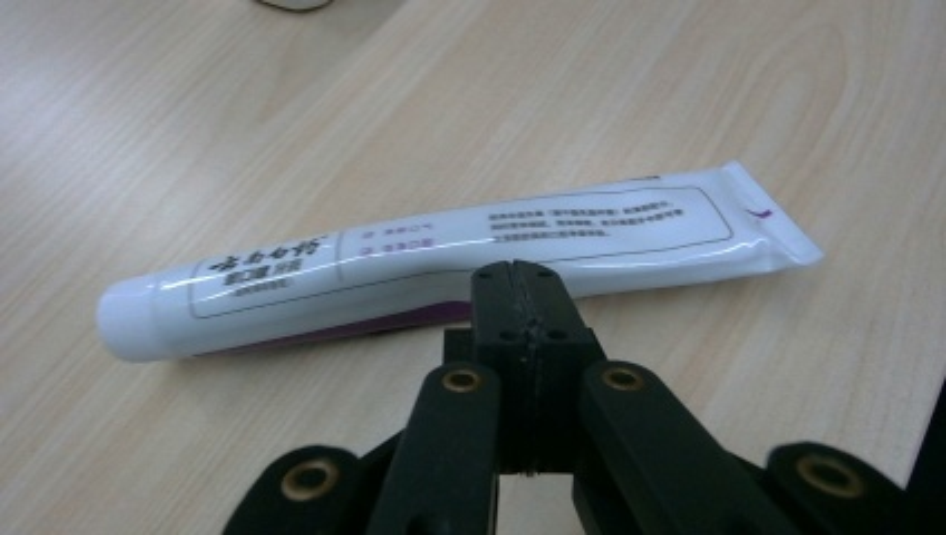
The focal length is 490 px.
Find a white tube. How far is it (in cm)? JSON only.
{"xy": [690, 228], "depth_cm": 13.2}
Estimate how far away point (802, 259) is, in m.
0.123
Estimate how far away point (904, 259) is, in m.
0.136
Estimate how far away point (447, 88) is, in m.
0.200
